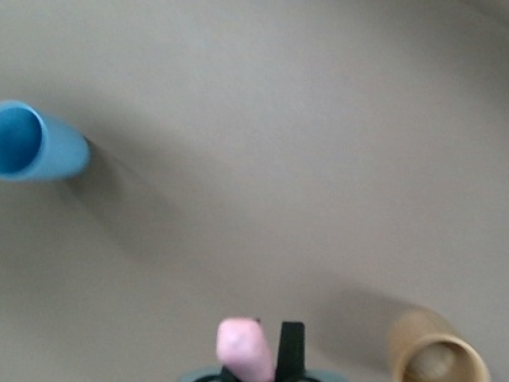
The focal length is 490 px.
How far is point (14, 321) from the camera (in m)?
0.597
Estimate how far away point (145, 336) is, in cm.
57.8
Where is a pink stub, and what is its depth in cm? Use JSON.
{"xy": [244, 352], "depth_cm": 11.9}
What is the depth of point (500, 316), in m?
0.536
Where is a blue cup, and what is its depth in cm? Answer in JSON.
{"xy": [24, 145], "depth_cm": 56.2}
